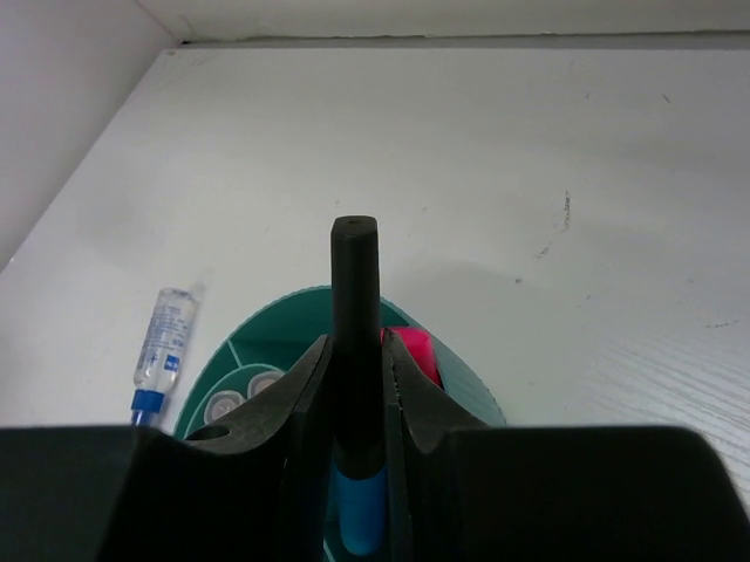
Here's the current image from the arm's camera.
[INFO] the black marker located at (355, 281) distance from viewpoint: 0.121 meters
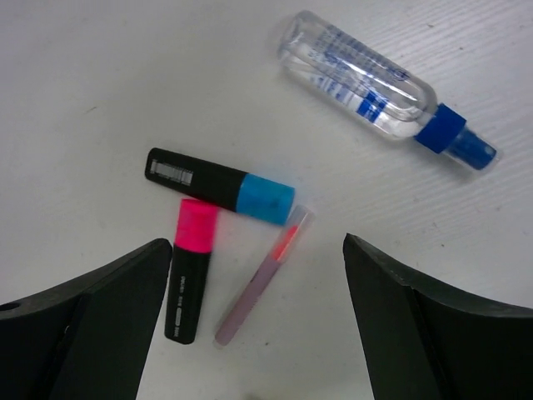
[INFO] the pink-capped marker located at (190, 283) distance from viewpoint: 0.225 meters
